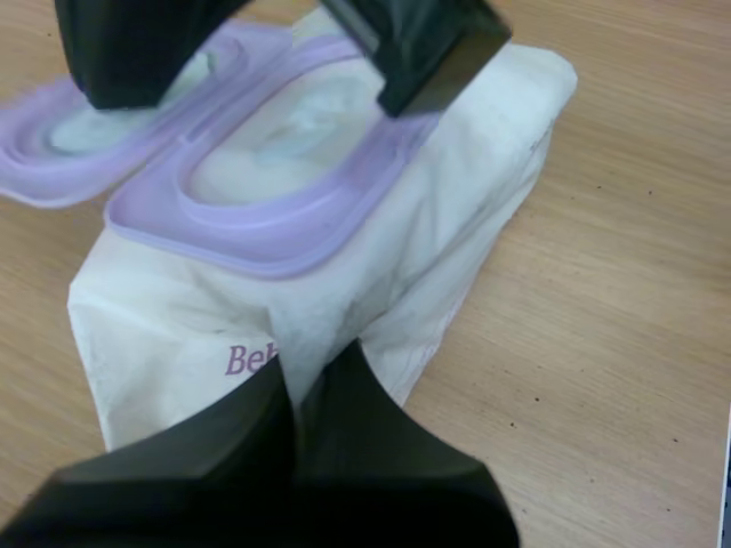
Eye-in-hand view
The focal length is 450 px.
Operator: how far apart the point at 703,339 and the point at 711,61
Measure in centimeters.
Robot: 17.2
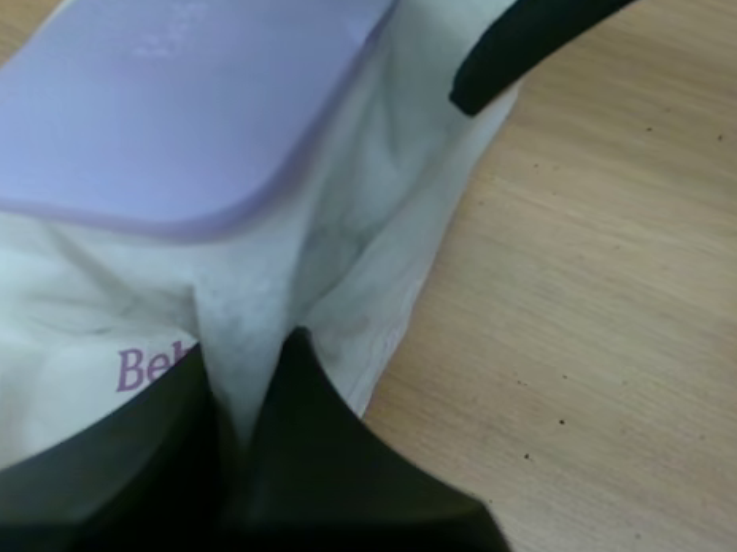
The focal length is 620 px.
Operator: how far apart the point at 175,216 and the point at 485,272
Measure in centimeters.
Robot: 12.3
